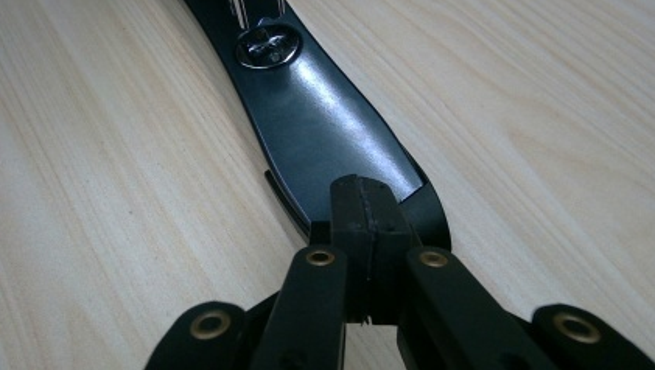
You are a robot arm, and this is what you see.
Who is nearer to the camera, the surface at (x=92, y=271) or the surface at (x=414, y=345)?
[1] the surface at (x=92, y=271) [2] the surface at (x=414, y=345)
2
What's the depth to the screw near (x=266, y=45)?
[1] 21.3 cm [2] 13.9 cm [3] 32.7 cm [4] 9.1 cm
2
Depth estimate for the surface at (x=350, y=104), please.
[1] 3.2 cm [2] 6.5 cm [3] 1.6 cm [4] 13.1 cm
4
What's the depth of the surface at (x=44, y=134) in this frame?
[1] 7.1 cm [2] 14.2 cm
2
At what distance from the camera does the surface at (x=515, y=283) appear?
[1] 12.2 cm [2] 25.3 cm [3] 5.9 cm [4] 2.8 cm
1
